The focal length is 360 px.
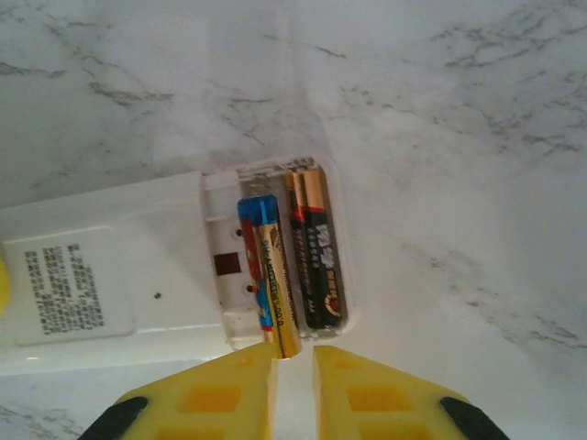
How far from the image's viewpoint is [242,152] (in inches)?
4.33

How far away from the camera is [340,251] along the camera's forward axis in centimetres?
9.8

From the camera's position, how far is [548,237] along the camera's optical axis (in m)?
0.097

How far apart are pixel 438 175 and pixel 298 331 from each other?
58 mm

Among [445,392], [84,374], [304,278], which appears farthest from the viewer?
[84,374]

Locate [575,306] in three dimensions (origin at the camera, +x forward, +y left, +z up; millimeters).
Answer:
(97, -77, -23)

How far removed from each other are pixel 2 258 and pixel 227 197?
72 mm

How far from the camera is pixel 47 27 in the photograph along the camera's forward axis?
0.118 metres

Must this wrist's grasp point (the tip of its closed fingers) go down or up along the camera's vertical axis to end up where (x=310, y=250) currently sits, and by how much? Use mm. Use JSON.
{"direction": "up", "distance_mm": 29}

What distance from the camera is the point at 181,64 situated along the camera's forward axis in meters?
0.111

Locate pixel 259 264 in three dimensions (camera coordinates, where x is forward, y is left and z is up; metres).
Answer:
(0.092, 0.009, -0.010)

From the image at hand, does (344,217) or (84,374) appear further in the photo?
(84,374)

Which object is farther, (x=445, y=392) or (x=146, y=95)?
(x=146, y=95)

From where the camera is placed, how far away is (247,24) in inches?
4.18

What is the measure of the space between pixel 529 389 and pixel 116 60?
0.159 m

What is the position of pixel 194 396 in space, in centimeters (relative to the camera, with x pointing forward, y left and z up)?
(7.0, 1.9, -3.4)

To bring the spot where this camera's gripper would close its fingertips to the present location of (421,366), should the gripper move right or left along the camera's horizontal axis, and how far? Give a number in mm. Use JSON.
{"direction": "right", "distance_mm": 37}

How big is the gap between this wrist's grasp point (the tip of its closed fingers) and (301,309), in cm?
1.3

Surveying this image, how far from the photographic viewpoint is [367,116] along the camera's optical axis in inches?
4.04

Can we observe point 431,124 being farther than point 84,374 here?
No

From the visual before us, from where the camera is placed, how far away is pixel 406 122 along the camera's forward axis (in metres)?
0.101

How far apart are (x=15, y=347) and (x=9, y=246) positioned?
32mm

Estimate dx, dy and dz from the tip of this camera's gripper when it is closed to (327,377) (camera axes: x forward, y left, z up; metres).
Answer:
(-0.022, -0.006, 0.005)

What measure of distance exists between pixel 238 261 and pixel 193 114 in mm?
49

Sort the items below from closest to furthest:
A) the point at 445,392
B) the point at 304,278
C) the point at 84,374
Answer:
the point at 445,392 < the point at 304,278 < the point at 84,374

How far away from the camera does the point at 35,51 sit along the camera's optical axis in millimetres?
120
